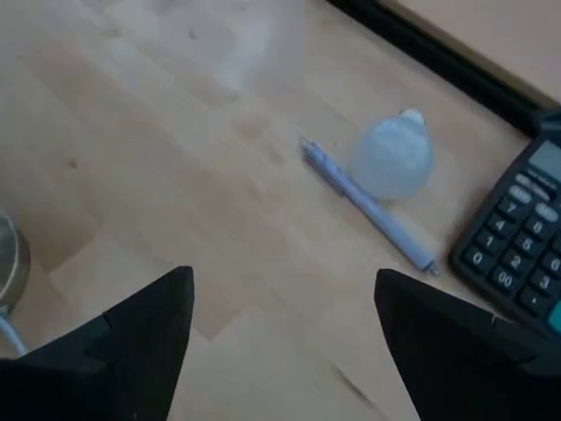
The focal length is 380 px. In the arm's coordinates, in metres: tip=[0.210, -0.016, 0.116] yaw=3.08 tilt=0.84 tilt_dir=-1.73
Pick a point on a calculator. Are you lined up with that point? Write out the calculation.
Calculator: at (538, 247)
Where the gripper would land if it went straight down: (244, 348)
Error right in the image ≈ 0.218 m
Error up in the image ≈ 0.072 m
Image right, in the arm's axes = (cos(yaw), sin(yaw)) = (cos(3.08), sin(3.08)) = (-0.998, 0.062)
Image up, in the arm's axes = (-sin(yaw), cos(yaw)) = (-0.062, -0.998)
Move = error right * image right + error up * image up = 0.218 * (-0.998, 0.062) + 0.072 * (-0.062, -0.998) = (-0.222, -0.058) m
Goal = tip + move = (0.210, -0.016) + (-0.222, -0.058) = (-0.012, -0.074) m
Length of the move = sqrt((-0.222)^2 + (-0.058)^2) = 0.229 m
Lined up (within 0.02 m)? 0.229 >= 0.02, so no
